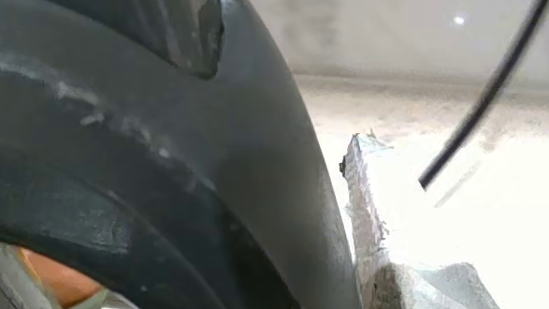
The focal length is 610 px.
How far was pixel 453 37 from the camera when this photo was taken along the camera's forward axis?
397 millimetres

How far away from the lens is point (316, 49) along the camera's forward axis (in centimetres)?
41.9

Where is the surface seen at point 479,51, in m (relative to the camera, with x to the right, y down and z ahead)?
(0.129, -0.064, 0.401)

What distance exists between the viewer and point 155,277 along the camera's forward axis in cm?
6.4

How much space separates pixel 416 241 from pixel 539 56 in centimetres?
34.9

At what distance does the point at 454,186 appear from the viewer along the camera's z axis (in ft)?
1.377

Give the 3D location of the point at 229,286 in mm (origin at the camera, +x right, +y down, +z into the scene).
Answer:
(-5, 15, 66)

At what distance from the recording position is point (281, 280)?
6.9 centimetres

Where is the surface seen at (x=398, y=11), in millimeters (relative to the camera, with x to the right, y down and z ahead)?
(76, -87, 388)

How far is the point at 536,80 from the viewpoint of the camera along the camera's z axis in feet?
1.358

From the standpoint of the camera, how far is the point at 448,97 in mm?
428

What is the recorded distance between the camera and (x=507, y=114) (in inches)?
16.82

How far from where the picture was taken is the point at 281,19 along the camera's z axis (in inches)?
15.94
